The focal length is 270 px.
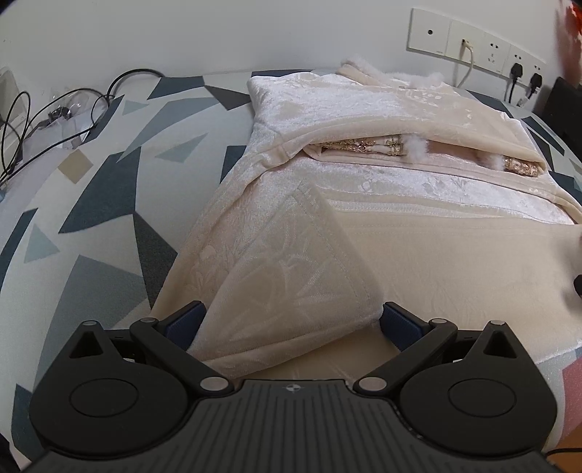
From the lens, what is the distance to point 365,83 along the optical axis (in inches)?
12.64

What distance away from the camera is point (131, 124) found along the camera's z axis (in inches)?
12.83

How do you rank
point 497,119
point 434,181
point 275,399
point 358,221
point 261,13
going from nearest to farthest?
point 275,399, point 358,221, point 434,181, point 497,119, point 261,13

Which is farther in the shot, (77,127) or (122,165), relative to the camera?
(77,127)

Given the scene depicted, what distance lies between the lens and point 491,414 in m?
0.040

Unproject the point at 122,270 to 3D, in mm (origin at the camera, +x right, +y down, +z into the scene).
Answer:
(-128, 21, 175)

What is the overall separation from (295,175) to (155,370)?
175mm

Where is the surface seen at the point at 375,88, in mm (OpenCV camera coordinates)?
(100, -186, 279)

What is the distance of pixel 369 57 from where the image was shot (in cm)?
41.1

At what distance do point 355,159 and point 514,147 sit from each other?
0.627ft

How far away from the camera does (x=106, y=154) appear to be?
0.286 metres

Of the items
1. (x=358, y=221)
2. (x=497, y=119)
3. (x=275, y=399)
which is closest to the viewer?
(x=275, y=399)

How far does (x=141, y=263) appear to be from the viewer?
0.178 m

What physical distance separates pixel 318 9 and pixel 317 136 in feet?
1.125

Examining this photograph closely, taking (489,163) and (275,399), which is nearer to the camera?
(275,399)

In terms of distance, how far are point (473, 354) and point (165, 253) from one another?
193mm

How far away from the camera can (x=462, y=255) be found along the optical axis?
0.570 ft

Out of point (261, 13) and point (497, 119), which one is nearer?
point (497, 119)

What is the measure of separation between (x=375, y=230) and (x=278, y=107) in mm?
152

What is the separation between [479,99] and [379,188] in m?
0.457

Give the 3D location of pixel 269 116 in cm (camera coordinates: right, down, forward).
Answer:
(-2.1, -11.7, 23.2)

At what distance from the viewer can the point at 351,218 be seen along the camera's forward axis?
191 mm

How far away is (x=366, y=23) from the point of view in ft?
1.167
